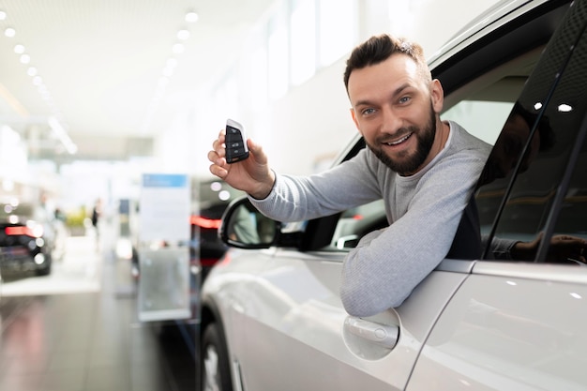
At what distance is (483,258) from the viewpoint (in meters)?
1.07

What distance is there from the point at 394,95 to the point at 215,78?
15577 millimetres

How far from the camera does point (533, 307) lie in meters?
0.87

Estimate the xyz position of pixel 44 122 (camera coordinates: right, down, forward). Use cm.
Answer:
(-500, -147, 1212)

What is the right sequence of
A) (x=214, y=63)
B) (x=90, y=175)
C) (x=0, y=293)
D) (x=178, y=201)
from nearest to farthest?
(x=178, y=201) → (x=0, y=293) → (x=214, y=63) → (x=90, y=175)

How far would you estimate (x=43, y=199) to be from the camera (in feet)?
38.2

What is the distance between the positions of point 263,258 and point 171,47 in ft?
38.2

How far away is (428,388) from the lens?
3.22ft

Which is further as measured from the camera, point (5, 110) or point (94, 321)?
point (5, 110)

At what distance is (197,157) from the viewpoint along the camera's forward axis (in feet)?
72.3

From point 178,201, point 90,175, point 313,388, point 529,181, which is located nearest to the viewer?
point 529,181

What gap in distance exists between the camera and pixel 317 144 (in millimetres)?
9797

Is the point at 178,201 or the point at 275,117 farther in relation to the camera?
the point at 275,117

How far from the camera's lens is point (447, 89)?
1604 mm

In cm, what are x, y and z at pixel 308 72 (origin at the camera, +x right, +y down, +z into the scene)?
(27, -213, 1048)

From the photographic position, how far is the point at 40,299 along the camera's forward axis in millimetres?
8352

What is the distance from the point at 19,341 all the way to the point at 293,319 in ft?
15.6

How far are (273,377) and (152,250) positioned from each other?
14.2 ft

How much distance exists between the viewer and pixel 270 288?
6.26 feet

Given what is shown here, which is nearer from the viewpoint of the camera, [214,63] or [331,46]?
[331,46]

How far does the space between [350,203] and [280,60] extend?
1104 centimetres

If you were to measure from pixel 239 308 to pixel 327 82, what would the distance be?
7528 millimetres

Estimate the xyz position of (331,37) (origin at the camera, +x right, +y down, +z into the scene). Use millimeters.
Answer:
(596, -2474, 9469)
